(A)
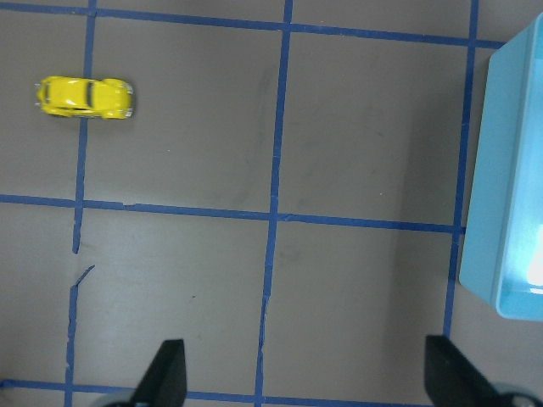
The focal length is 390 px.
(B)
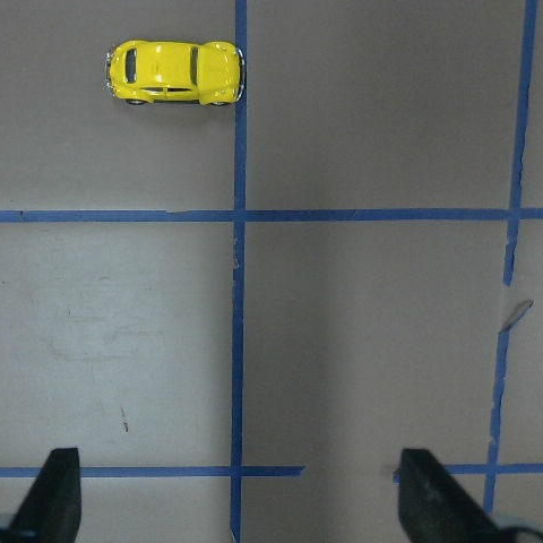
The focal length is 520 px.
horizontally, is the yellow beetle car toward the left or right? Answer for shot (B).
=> left
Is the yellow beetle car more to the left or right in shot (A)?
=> left
